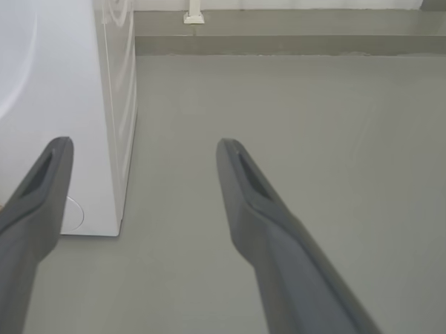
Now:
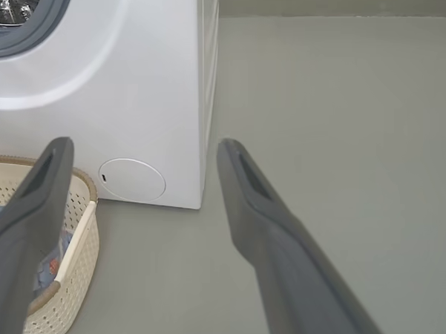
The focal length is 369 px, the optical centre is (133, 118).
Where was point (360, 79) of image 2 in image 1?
[261, 110]
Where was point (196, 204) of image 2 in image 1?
[114, 232]
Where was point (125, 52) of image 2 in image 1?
[36, 90]
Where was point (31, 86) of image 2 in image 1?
out of view
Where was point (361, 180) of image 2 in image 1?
hidden
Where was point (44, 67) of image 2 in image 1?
out of view
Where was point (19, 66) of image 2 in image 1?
out of view
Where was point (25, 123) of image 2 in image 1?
out of view
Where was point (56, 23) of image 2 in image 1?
out of view
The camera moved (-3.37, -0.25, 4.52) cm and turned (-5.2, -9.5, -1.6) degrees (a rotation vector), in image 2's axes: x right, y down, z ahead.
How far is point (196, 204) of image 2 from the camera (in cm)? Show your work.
Match in image 1: (114, 232)
Lens distortion: small
Corrected for the turn = (114, 232) rotated by (5.2, 9.5, 1.6) degrees = (172, 197)
Parallax in x = 172 - 196 = -24 px
Pixels from centre = 172 - 133 = 39 px
Depth = (focal length · move right - pixels from centre · move ahead) / parallax = (369 · (-3.37) - 39 · 4.52) / (-24) = (-1243.53 - 176.28) / (-24) = -1419.81 / (-24) = 59.2 cm
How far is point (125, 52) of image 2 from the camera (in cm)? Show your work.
Match in image 1: (36, 90)
Lens distortion: small
Corrected for the turn = (36, 90) rotated by (5.2, 9.5, 1.6) degrees = (100, 55)
Parallax in x = 100 - 125 = -25 px
Pixels from centre = 100 - 133 = -33 px
Depth = (focal length · move right - pixels from centre · move ahead) / parallax = (369 · (-3.37) - (-33) · 4.52) / (-25) = (-1243.53 - (-149.16)) / (-25) = -1094.37 / (-25) = 43.8 cm
